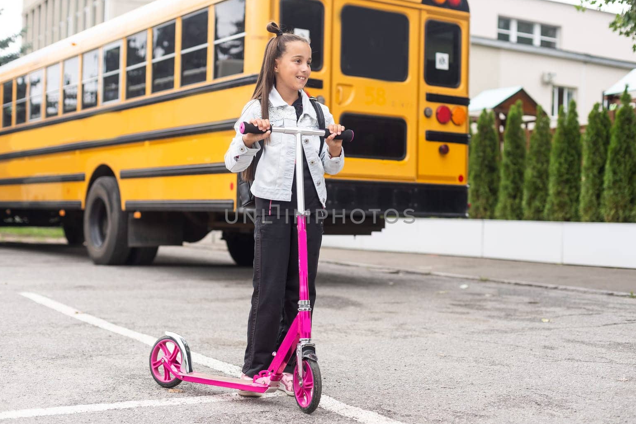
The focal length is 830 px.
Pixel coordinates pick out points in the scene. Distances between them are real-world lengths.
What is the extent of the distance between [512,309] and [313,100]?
396 cm

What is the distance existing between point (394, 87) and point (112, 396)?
5411 mm

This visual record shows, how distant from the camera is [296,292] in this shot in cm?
386

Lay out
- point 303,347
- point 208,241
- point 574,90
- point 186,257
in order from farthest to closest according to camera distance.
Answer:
point 574,90 → point 208,241 → point 186,257 → point 303,347

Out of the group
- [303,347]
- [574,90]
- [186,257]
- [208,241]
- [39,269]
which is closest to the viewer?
[303,347]

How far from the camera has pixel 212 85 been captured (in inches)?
328

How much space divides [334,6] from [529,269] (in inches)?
190

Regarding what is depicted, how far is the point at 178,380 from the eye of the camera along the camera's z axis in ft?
13.1

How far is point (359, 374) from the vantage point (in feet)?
14.4

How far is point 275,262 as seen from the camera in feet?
12.2

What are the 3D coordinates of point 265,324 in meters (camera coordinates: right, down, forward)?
(-0.24, 0.51, 3.75)

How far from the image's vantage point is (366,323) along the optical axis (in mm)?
6259

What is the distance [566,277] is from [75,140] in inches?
256

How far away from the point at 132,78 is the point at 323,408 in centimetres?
690

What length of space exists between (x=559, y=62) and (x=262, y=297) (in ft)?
82.1

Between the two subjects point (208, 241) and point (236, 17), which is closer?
point (236, 17)

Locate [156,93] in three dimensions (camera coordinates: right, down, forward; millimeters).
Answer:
(-1798, -1317, 9263)

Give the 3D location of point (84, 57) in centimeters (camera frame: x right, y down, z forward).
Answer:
(-301, -200, 1073)

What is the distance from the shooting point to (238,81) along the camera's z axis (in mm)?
7988

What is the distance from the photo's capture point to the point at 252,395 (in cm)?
384

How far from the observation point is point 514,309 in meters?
7.17

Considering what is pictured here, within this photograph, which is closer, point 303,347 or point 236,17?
point 303,347

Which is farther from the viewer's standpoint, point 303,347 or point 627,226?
point 627,226
